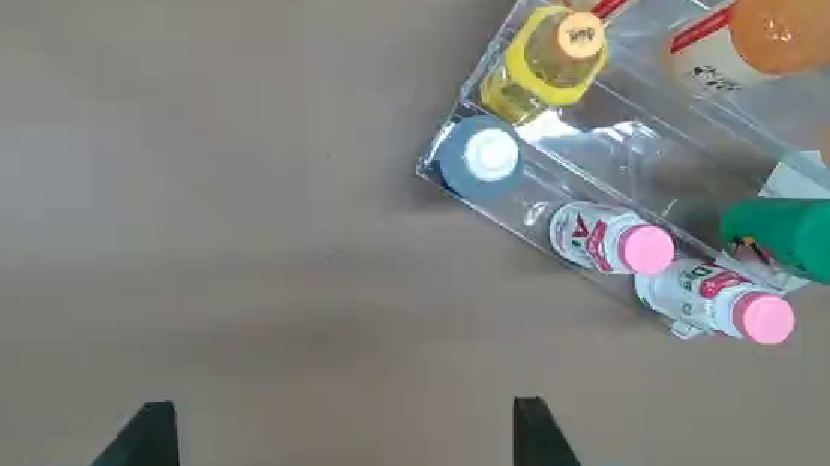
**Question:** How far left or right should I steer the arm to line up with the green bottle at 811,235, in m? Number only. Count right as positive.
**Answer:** 0.329

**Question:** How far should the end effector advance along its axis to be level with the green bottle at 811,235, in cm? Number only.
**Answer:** 27.8

